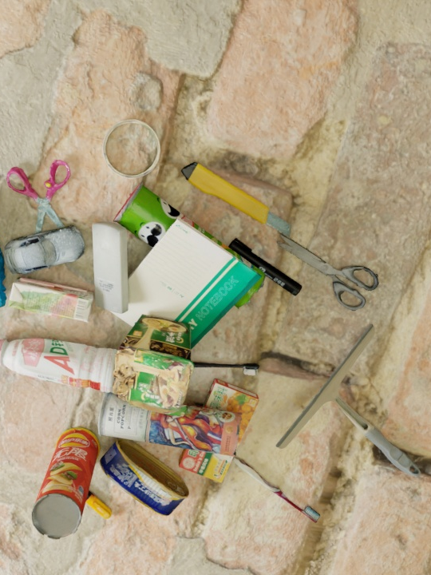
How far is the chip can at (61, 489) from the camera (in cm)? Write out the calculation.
Edge pixels: (88, 429), (49, 538)
Real span across the line of sight ≈ 17.1 cm
Span in the image = sqrt((88 - 49)^2 + (538 - 429)^2) = 116 px
Focal length ≈ 730 px
Depth = focal length * real span / span in the image = 730 * 17.1 / 116 = 107.6 cm
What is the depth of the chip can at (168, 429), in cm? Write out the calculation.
Edge pixels: (98, 414), (238, 436)
Real span across the line of sight ≈ 21.9 cm
Span in the image = sqrt((238 - 98)^2 + (436 - 414)^2) = 142 px
Depth = focal length * real span / span in the image = 730 * 21.9 / 142 = 112.6 cm
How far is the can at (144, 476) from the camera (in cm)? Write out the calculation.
Edge pixels: (109, 447), (180, 503)
Real span across the line of sight ≈ 14.4 cm
Span in the image = sqrt((180 - 109)^2 + (503 - 447)^2) = 90 px
Depth = focal length * real span / span in the image = 730 * 14.4 / 90 = 116.8 cm
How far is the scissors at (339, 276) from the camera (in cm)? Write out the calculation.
Edge pixels: (279, 243), (379, 282)
Real span across the line of sight ≈ 16.7 cm
Span in the image = sqrt((379 - 279)^2 + (282 - 243)^2) = 107 px
Depth = focal length * real span / span in the image = 730 * 16.7 / 107 = 113.9 cm
